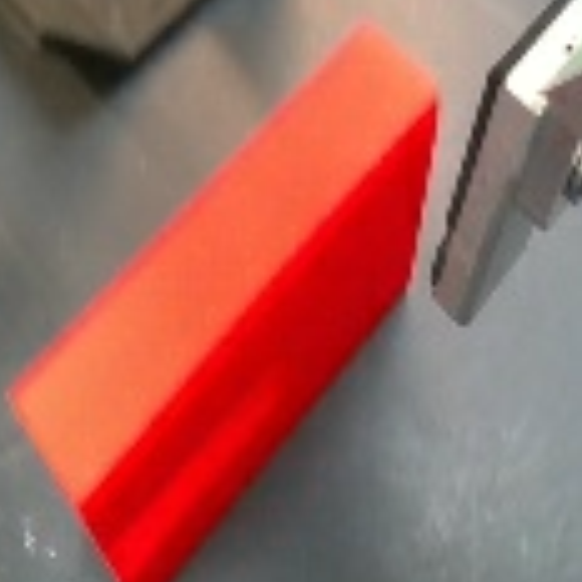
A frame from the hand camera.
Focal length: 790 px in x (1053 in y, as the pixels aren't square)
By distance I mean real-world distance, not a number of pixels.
The vector from the point at [534, 499] to the point at [188, 283] has a length of 10.3 cm.
Weighing the point at [188, 283] against the point at [363, 388] for camera distance, the nearer is the point at [188, 283].
Between the point at [464, 52] and the point at [464, 333], the more distant from the lens is the point at [464, 52].
